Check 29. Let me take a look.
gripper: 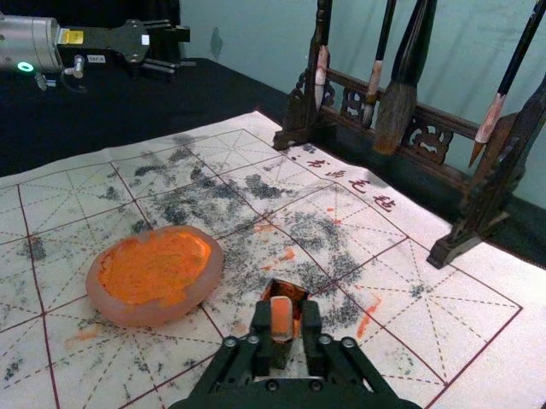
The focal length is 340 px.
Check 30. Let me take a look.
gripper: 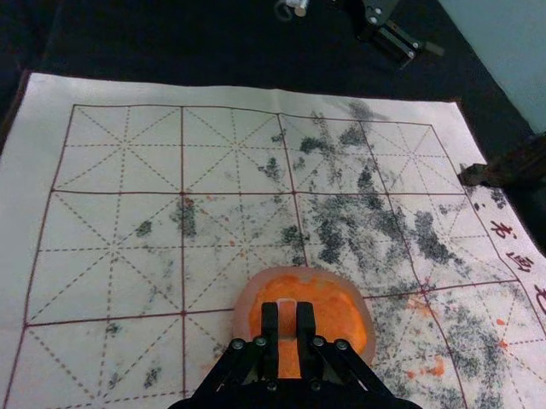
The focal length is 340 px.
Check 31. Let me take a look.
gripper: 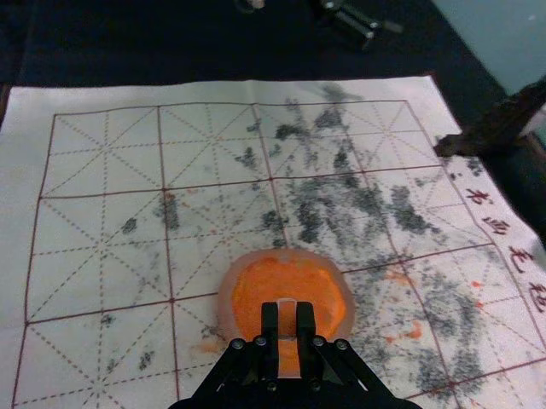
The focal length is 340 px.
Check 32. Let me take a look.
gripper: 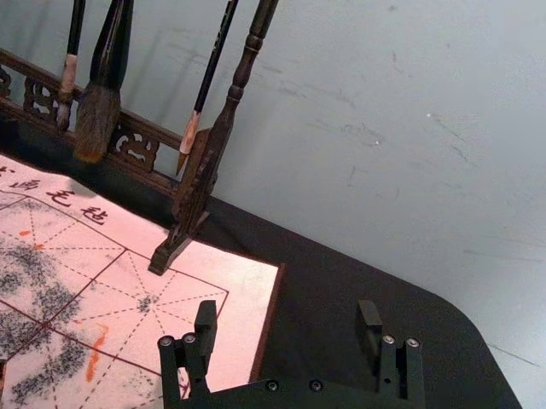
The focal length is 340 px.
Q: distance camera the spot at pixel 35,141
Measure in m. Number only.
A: 0.39
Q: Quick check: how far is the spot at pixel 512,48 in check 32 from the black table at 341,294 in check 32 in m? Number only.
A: 0.32
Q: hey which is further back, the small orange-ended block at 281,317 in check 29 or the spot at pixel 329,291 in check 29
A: spot at pixel 329,291 in check 29
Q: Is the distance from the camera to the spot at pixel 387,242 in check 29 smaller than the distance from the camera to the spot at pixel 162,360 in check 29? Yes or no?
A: No
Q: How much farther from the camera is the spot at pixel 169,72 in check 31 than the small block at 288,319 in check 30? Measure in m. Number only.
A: 0.22
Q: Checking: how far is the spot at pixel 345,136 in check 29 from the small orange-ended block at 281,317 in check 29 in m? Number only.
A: 0.39
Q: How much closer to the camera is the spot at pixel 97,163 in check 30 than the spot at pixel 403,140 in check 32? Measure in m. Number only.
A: 0.11
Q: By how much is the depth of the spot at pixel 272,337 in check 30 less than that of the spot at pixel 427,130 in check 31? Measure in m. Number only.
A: 0.26
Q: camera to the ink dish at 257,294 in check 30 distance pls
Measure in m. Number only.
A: 0.24
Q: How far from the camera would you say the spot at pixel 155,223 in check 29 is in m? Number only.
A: 0.33
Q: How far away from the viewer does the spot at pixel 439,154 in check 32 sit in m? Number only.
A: 0.40
